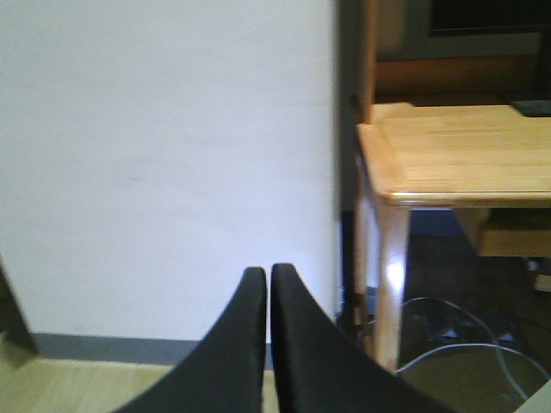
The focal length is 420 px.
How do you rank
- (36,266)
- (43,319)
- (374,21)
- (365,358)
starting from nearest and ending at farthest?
(365,358) → (374,21) → (36,266) → (43,319)

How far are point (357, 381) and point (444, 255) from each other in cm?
170.5

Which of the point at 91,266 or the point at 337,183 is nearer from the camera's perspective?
the point at 337,183

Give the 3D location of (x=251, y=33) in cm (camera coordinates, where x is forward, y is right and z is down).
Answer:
(79.1, -2.7, -28.6)

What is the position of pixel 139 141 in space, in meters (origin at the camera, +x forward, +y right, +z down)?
(0.919, -0.271, -0.101)

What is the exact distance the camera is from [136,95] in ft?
2.86

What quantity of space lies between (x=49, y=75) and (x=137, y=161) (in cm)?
24.1

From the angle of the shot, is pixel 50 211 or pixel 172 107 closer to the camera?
pixel 172 107

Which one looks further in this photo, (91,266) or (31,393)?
(31,393)

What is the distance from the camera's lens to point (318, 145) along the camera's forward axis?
0.88 metres

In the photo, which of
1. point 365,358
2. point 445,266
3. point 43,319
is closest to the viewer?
point 365,358

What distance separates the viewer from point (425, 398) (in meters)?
0.06

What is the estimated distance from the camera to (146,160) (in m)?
0.94

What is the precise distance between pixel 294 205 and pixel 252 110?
231mm

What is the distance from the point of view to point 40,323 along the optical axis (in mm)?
1229

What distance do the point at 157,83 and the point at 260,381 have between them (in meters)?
0.85

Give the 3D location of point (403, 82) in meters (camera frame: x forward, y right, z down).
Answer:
(1.018, 0.326, -0.253)

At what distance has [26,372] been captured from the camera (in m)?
1.30

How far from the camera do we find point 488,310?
136.3 cm

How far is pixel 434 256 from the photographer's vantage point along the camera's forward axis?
161.7 centimetres

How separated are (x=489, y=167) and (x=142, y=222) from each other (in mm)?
736

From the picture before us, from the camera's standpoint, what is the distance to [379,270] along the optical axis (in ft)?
2.28

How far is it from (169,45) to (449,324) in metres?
1.14
